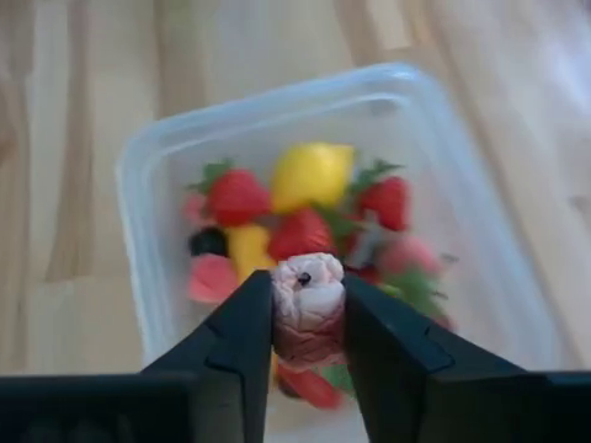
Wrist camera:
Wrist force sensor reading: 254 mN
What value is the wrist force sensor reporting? 254 mN
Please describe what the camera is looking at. A clear plastic container holding a mix of colourful fruit-like items, many of them red with green leaves, sits on a light wooden surface. A black gripper reaches in from the bottom of the view, with a small pinkish-white object between its fingers.
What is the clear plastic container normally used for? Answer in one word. Storage
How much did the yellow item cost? Can't tell from the photo.
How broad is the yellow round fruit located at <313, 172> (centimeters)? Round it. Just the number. 5
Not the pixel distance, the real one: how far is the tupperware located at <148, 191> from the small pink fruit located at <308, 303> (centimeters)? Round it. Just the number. 14
